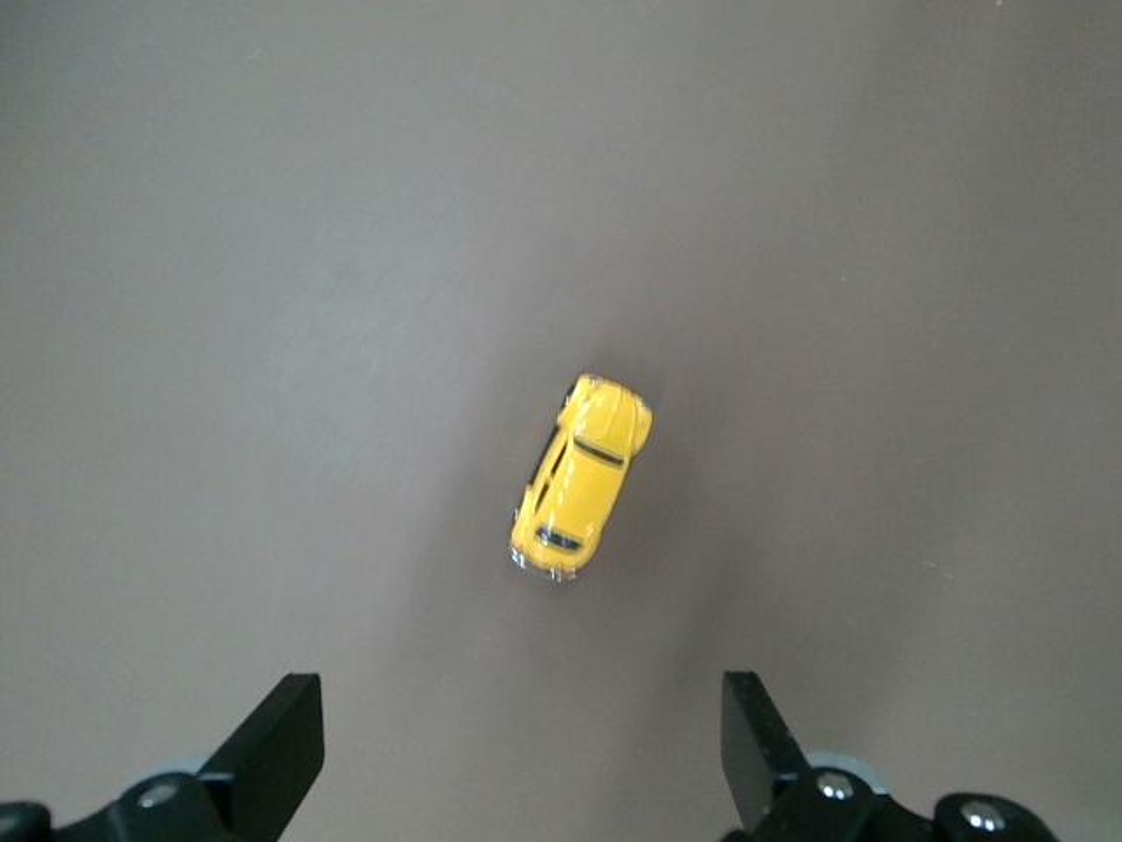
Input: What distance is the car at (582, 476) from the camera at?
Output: From the viewpoint of this photo, the car at (582, 476) is 35.4 centimeters away.
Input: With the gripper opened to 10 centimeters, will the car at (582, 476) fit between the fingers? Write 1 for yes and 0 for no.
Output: 1
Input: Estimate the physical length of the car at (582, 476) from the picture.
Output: Tip to tip, the car at (582, 476) measures about 10.6 centimeters.
